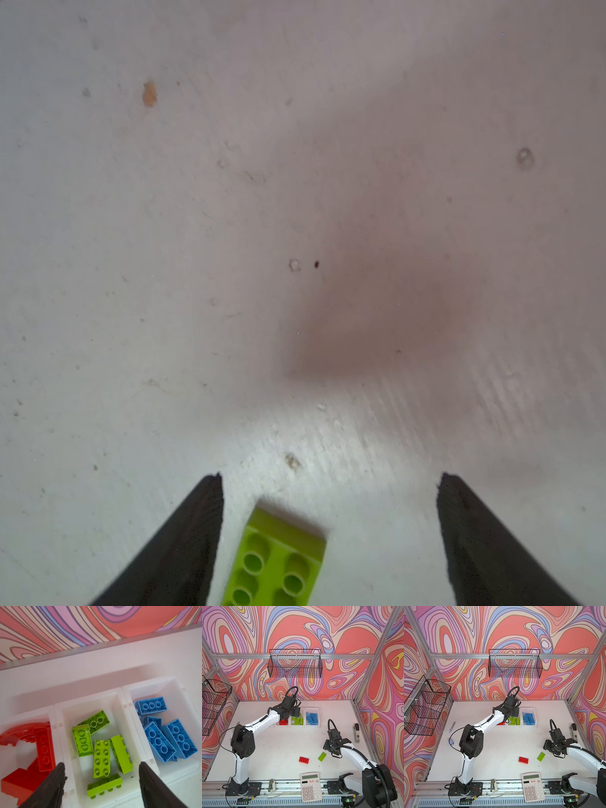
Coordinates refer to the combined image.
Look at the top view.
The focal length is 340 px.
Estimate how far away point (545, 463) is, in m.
0.112
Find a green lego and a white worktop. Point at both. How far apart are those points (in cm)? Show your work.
Green lego: at (280, 555), depth ≈ 12.6 cm
White worktop: at (124, 263), depth ≈ 13.2 cm
Difference in the image plane ≈ 12.0 cm
Depth difference = 13.2 − 12.6 = 0.6 cm
Straight-line distance = √(difference in the image plane² + depth difference²) = √(12.0² + 0.6²) = 12.0 cm
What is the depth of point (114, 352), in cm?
13.9
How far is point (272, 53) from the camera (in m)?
0.110
